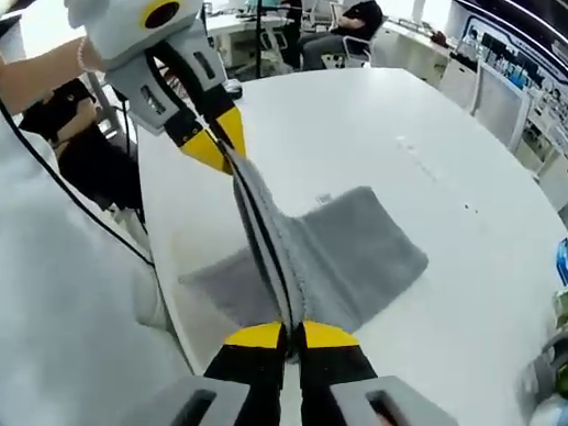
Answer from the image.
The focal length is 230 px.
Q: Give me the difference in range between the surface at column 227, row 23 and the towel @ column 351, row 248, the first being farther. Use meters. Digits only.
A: 1.313
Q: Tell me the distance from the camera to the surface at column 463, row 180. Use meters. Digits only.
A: 0.447
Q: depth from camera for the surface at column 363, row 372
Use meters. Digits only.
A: 0.061
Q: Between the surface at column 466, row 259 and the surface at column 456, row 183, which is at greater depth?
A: surface at column 456, row 183
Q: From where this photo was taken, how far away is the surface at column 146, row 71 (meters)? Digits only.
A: 0.124
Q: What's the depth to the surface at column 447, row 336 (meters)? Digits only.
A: 0.252
